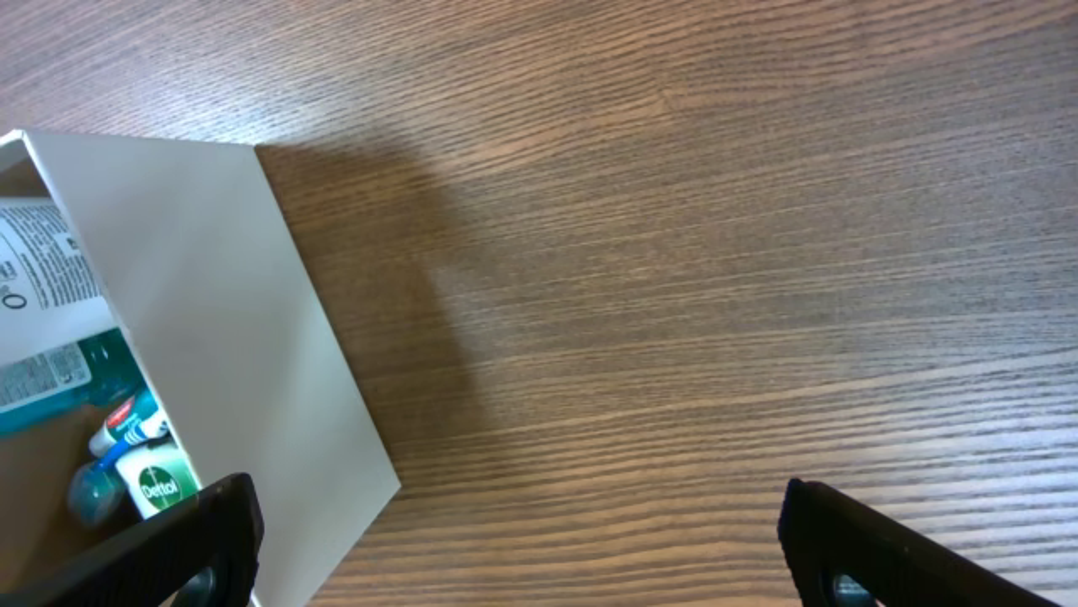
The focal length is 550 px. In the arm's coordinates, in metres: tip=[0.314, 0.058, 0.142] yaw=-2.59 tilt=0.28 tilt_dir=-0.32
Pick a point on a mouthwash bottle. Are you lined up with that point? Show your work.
Mouthwash bottle: at (85, 371)
Going straight down, the gripper lands at: (598, 308)
Gap right in the image ≈ -0.234 m
Gap up in the image ≈ -0.033 m
Image right, in the arm's axes = (cos(yaw), sin(yaw)) = (cos(-2.59), sin(-2.59)) = (-0.852, -0.524)
Image up, in the arm's axes = (-sin(yaw), cos(yaw)) = (0.524, -0.852)
Move = gap right * image right + gap up * image up = -0.234 * (-0.852, -0.524) + (-0.033) * (0.524, -0.852) = (0.182, 0.151) m
Target = tip + move = (0.314, 0.058) + (0.182, 0.151) = (0.496, 0.209) m
Distance to move = sqrt(0.182^2 + 0.151^2) = 0.236 m
Lined up (within 0.02 m)? 0.236 >= 0.02, so no
